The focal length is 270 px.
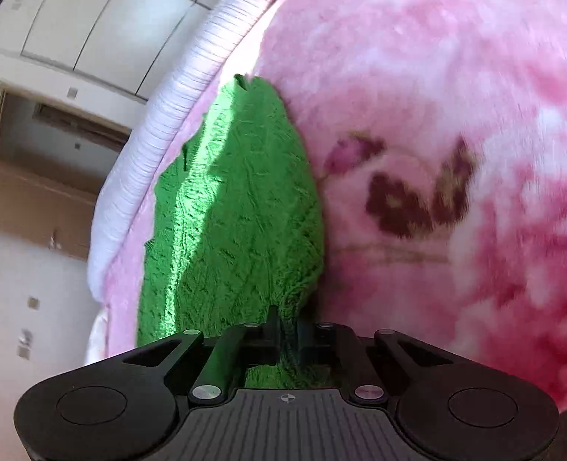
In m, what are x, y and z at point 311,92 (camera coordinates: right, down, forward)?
(0.033, -0.164, 0.299)

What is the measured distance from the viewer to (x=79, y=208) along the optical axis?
1881 mm

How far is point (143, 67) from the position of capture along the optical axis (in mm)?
1685

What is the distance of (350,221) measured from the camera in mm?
197

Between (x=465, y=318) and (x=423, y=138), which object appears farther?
(x=423, y=138)

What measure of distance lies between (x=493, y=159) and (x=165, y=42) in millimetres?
2280

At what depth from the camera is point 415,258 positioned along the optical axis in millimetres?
151

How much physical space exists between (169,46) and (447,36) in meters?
2.18

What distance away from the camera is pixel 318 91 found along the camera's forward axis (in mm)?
289

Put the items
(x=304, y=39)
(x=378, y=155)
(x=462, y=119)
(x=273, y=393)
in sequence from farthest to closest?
(x=304, y=39) → (x=378, y=155) → (x=462, y=119) → (x=273, y=393)

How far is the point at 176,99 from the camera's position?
2.242 feet

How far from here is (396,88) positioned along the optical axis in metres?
0.20

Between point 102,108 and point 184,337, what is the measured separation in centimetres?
238.9

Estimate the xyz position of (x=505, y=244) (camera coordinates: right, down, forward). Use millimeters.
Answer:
(116, 5, 110)

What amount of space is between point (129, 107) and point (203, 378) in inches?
93.51

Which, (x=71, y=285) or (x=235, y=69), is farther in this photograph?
(x=71, y=285)

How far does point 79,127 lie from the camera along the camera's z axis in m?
2.43

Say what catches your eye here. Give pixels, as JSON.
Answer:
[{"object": "wooden door", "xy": [38, 202]}]
